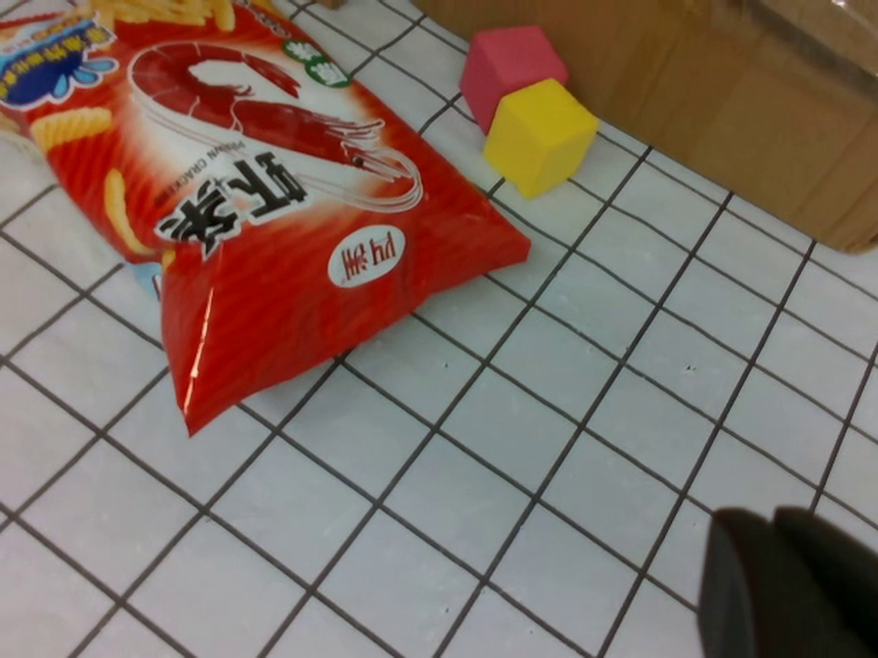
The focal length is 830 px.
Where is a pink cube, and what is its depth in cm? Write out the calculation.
Position in the image: (511, 58)
Edge pixels: (463, 94), (549, 42)
Size in pixels = √((549 − 463)² + (94 − 42)²) = 100 px
Real size ≈ 4.7 cm
Distance from the camera = focal length × real size ÷ size in pixels = 830 × 4.7 ÷ 100 = 39.0 cm
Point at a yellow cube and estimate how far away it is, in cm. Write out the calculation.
Position in the image: (541, 136)
Edge pixels: (501, 172), (575, 99)
Size in pixels = √((575 − 501)² + (172 − 99)²) = 104 px
Real size ≈ 4.6 cm
Distance from the camera = focal length × real size ÷ size in pixels = 830 × 4.6 ÷ 104 = 36.7 cm
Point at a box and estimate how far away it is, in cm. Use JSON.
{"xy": [755, 92], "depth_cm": 37.4}
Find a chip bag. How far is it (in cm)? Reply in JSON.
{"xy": [297, 218], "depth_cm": 28.2}
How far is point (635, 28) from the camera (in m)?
0.381
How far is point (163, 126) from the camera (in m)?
0.291
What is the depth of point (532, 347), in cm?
35.3
